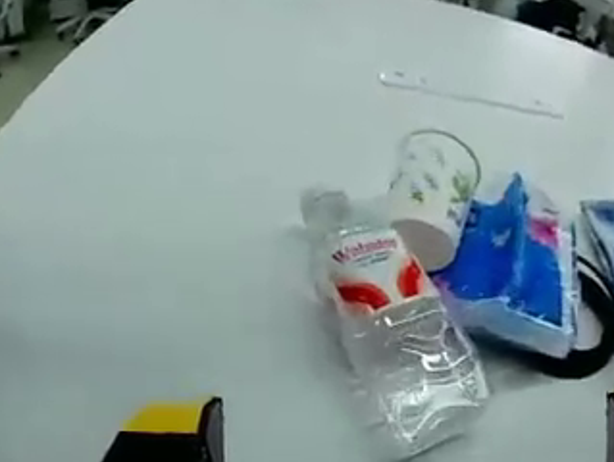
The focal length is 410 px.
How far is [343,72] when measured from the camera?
1.603 ft

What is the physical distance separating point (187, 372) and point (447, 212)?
0.182 m

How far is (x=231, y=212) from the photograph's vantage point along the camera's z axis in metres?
0.298

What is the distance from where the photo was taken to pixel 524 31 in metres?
0.877

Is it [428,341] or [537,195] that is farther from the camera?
[537,195]

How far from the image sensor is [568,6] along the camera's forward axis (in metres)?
1.940

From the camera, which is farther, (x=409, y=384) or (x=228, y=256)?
(x=228, y=256)

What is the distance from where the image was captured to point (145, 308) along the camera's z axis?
0.236 metres

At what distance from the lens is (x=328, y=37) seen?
0.574 metres

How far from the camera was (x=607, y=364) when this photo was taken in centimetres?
22.6

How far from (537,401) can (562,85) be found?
2.129 feet

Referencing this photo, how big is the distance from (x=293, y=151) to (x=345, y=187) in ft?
0.207

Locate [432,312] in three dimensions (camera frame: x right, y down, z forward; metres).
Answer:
(0.061, 0.041, 0.191)

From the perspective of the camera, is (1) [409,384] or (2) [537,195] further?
(2) [537,195]

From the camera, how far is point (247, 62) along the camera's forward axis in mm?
481

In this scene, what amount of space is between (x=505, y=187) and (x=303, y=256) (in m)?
0.216

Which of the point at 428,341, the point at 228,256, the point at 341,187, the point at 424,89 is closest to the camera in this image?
the point at 428,341

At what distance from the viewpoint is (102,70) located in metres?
0.444

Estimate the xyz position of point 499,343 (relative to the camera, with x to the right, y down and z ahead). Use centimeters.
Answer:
(12.3, 7.5, 23.8)

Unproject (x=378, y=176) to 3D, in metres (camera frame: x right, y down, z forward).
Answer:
(0.061, -0.047, 0.346)

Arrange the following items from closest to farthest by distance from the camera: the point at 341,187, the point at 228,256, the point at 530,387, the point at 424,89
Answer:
the point at 530,387 < the point at 228,256 < the point at 341,187 < the point at 424,89

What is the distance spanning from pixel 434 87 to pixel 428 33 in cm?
25.3

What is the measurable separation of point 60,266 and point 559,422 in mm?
343
